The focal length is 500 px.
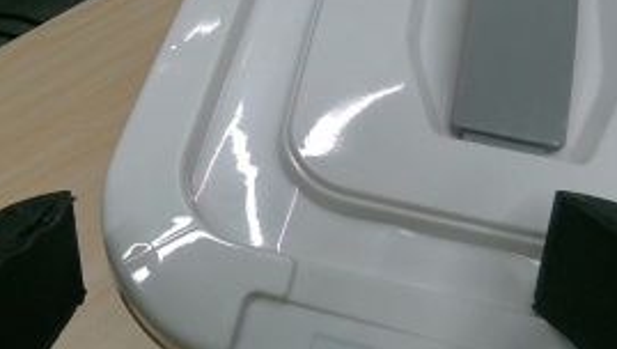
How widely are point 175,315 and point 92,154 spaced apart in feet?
0.66

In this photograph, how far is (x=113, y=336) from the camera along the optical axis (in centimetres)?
21.5

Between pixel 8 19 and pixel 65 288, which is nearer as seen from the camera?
pixel 65 288

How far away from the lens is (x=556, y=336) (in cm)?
9.1

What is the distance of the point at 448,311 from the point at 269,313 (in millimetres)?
33

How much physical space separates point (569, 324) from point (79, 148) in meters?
0.25

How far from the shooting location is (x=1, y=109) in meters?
0.28

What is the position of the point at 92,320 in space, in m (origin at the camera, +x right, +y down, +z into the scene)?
(-0.099, 0.067, 0.218)

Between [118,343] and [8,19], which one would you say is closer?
[118,343]

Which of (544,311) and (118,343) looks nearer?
(544,311)

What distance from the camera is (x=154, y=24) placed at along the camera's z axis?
0.32 m

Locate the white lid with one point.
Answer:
(420,198)

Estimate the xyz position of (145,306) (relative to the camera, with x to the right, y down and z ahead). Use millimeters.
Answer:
(-31, 25, 90)

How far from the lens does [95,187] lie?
0.832 ft

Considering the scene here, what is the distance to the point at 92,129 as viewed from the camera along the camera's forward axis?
273 mm

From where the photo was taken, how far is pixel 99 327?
217mm

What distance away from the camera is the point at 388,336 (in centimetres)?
9.0

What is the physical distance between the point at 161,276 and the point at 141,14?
274 millimetres
